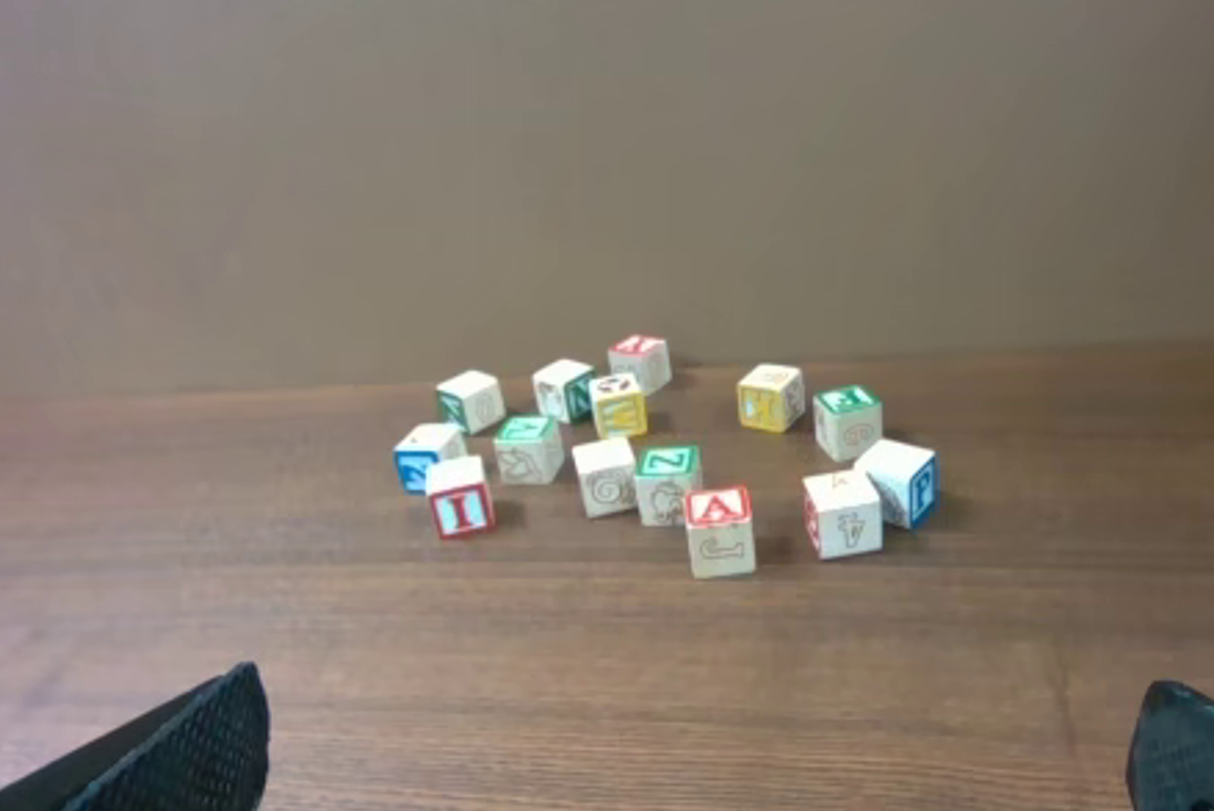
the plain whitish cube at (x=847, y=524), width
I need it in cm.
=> 3.4 centimetres
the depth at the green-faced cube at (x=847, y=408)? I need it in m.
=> 0.497 metres
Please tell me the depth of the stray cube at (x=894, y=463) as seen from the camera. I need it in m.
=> 0.439 metres
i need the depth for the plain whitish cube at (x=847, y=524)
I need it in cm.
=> 41.6 centimetres
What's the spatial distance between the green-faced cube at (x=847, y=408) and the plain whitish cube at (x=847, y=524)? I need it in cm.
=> 9.7 centimetres
